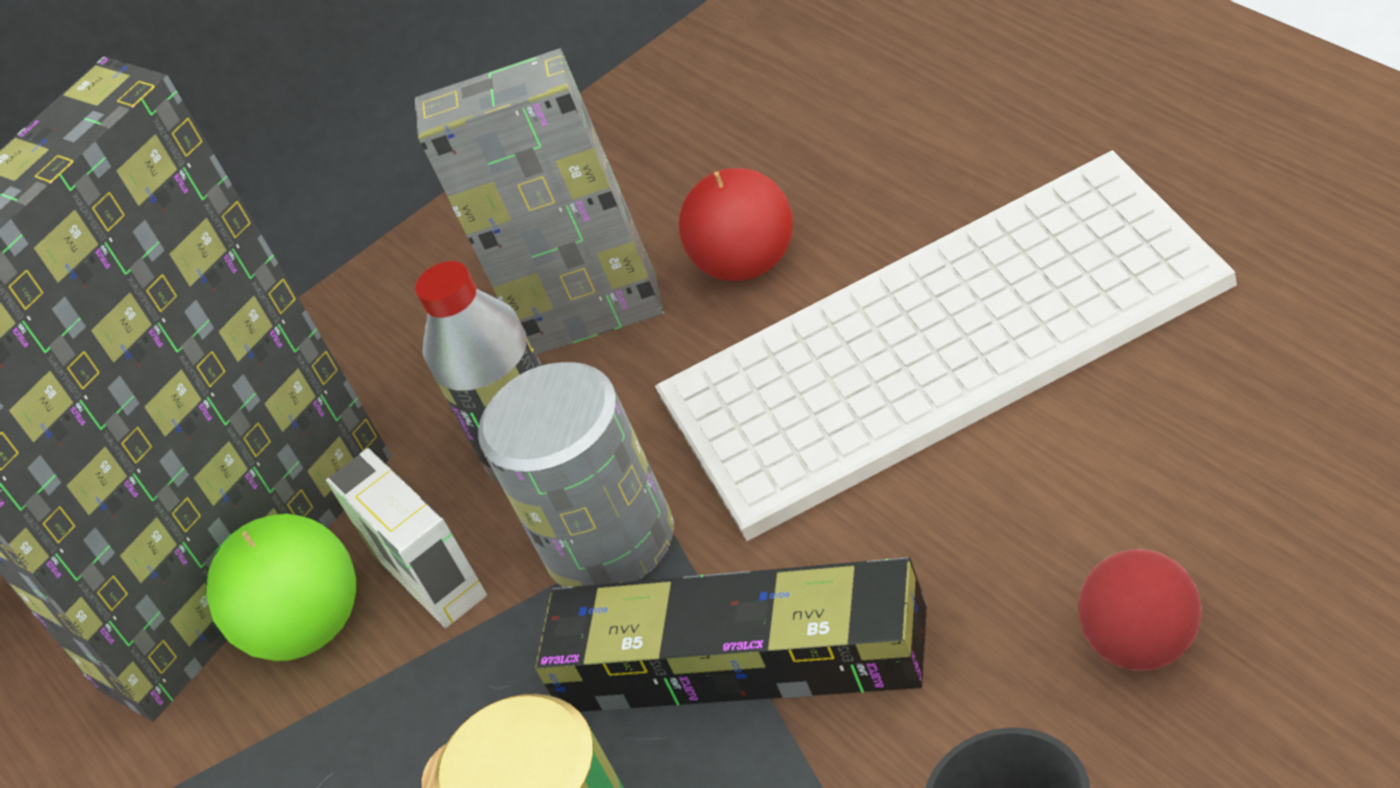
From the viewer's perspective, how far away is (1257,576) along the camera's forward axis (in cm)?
102.3

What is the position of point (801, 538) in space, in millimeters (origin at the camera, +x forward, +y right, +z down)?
(1123, 54, 76)

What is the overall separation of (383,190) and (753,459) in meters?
0.493

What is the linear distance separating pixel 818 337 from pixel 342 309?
34.2cm

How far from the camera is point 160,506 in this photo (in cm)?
112.8

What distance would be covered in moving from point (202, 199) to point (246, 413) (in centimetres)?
12.8

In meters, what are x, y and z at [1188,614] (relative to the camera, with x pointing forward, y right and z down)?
(0.973, 0.224, 0.101)

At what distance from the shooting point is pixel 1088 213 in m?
1.203

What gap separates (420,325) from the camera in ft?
4.375

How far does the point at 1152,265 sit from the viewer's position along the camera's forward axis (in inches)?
45.75

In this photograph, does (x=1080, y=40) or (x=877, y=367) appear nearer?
(x=877, y=367)

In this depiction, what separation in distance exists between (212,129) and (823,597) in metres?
0.612

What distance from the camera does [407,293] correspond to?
1.359 meters

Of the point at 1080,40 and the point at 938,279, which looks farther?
the point at 1080,40

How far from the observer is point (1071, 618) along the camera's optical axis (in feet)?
3.404

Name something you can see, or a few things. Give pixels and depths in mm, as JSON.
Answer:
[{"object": "box", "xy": [407, 537], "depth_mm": 1110}]

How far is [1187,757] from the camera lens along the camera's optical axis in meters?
0.967

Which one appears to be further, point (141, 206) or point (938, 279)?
point (938, 279)
